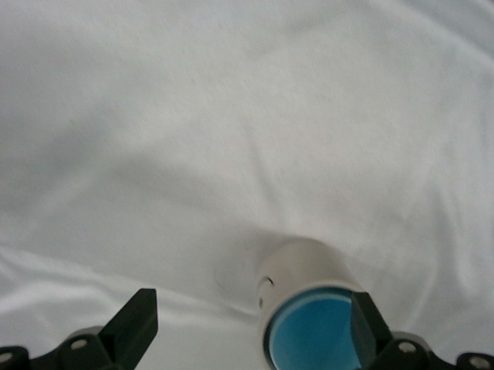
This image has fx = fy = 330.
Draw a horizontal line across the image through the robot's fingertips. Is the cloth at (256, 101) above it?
Yes.

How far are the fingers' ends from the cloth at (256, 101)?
16.7 centimeters.

